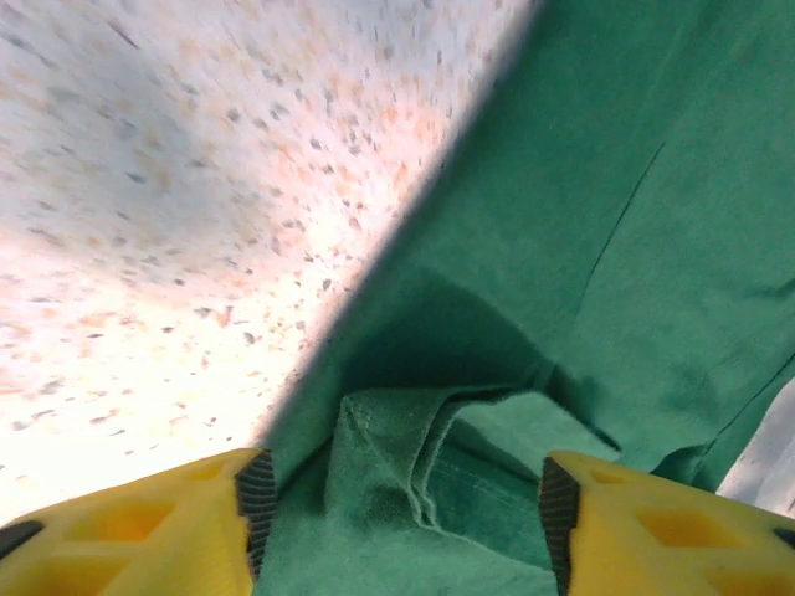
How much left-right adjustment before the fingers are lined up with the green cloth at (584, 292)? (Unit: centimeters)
right 7.0 centimeters

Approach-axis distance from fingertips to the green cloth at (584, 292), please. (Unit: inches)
4.1 inches

